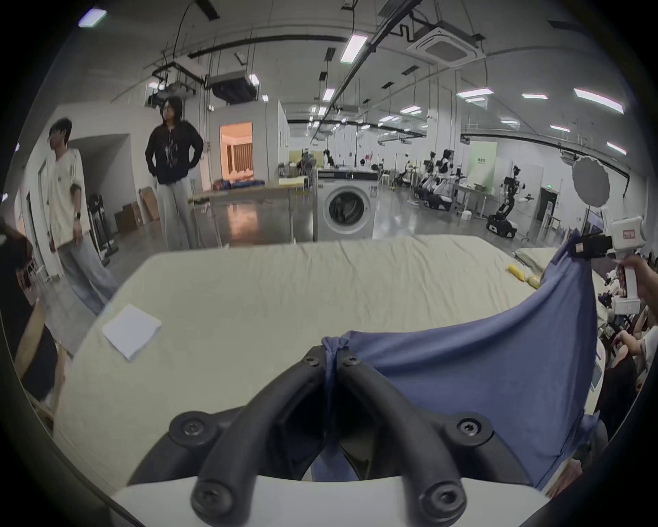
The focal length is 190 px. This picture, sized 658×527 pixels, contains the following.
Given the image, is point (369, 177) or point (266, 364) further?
point (369, 177)

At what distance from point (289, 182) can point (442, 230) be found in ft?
9.103

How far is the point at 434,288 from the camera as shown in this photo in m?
0.593

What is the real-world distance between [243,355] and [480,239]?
1421 mm

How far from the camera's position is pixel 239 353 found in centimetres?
37.1

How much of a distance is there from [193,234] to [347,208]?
62.65 inches

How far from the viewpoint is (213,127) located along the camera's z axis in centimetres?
452.4

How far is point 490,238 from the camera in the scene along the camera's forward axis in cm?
281.0

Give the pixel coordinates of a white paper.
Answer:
(131, 329)

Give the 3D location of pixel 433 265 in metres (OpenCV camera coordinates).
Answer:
(0.424, 0.006, 0.726)

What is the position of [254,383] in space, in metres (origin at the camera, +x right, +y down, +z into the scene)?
(-0.148, 0.234, 0.316)

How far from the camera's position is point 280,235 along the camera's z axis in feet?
8.188

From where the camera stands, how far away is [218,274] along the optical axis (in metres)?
0.631

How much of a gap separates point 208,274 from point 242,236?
202.4 cm

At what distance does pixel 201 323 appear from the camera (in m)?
0.430

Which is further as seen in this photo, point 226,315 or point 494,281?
point 494,281

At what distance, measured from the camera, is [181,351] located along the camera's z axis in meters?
0.340
